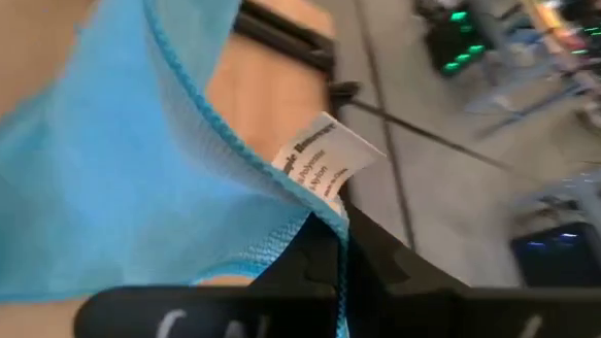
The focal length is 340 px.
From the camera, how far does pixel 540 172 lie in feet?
11.154

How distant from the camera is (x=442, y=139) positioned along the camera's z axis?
2555 millimetres

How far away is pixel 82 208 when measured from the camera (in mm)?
268

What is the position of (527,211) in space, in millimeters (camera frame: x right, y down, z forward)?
(1857, 350, 2740)

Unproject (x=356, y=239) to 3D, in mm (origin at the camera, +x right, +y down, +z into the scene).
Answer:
(13, 16, 77)

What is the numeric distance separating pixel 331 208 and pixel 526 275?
274.6 centimetres

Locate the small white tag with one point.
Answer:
(327, 163)

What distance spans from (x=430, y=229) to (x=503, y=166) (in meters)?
1.495

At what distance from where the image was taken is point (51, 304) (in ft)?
0.844

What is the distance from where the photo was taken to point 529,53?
267.8 centimetres

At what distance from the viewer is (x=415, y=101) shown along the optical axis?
2588 mm

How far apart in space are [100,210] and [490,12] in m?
3.392

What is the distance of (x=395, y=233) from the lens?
1801mm

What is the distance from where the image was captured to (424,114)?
8.402ft

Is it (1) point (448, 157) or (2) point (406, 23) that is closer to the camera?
(1) point (448, 157)

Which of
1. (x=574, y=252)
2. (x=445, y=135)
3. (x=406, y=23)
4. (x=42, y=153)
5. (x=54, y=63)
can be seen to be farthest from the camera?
(x=406, y=23)

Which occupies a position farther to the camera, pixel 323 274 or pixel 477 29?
pixel 477 29

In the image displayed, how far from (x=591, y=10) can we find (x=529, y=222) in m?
1.767
